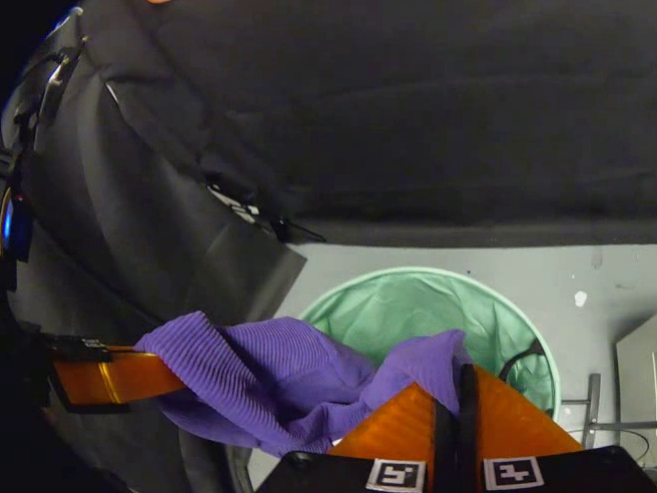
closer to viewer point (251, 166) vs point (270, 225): Point (251, 166)
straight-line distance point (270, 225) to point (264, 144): 45 cm
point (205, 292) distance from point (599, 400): 127 cm
